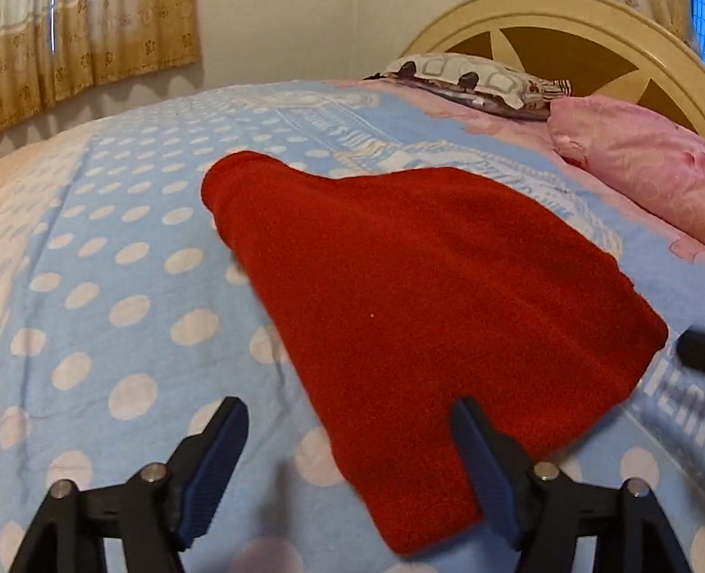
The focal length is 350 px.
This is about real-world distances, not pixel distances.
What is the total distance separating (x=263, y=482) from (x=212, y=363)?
74 mm

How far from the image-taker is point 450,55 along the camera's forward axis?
0.947 m

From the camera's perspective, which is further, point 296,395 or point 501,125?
point 501,125

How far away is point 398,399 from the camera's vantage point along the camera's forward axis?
12.1cm

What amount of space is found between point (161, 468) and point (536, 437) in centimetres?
13.3

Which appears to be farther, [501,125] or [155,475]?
[501,125]

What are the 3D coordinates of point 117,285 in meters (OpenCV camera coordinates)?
(-0.175, -0.004, 0.217)

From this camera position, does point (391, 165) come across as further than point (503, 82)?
No

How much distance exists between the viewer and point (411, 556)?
0.101 m

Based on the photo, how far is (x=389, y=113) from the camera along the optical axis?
2.141 feet

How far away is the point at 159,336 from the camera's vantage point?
7.28 inches

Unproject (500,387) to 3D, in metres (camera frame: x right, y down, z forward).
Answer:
(0.060, 0.039, 0.126)

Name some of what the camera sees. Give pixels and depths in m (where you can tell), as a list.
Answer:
- blue polka-dot bedspread [91,334]: 0.179 m
- pink pillow [664,175]
- patterned pillow [471,79]: 0.870 m

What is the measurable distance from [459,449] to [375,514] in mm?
38

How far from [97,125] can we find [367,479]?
1.032m

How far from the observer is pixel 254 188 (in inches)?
8.19

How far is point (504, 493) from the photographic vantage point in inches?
2.60

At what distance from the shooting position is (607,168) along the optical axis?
1.605ft
